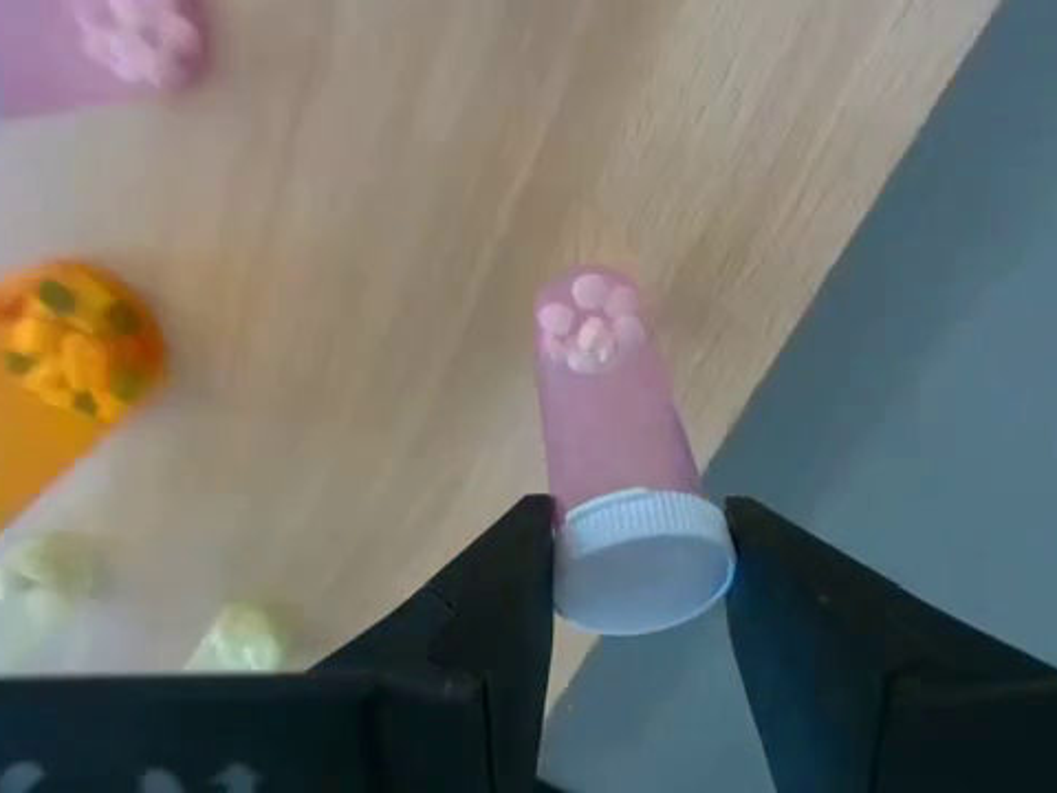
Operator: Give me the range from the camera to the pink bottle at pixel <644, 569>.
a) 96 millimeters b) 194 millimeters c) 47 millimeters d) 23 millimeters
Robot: a
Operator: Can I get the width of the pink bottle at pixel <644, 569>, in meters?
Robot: 0.023 meters
